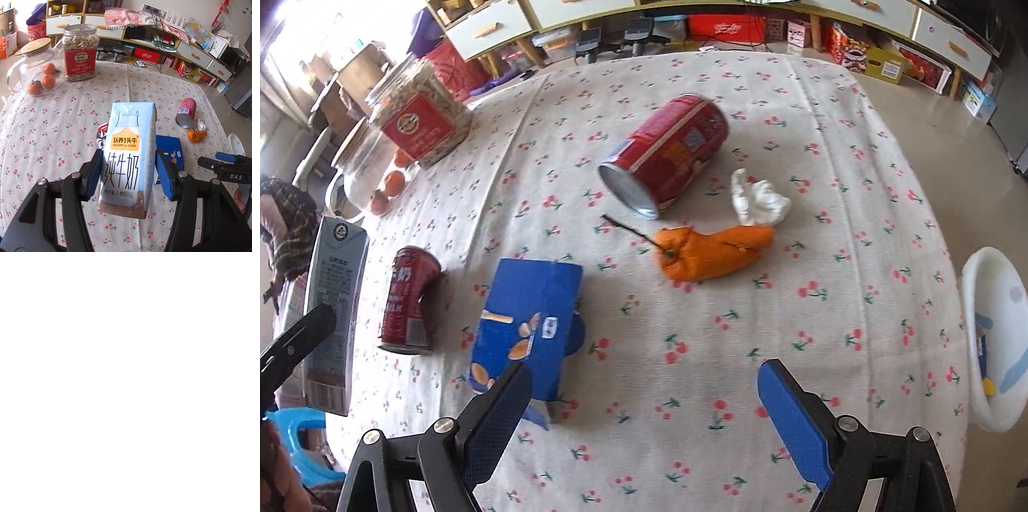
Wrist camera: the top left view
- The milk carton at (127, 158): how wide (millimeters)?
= 47
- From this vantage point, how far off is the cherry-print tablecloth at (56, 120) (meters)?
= 0.22
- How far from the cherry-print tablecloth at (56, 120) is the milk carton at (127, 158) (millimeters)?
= 202
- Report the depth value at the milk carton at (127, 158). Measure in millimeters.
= 100
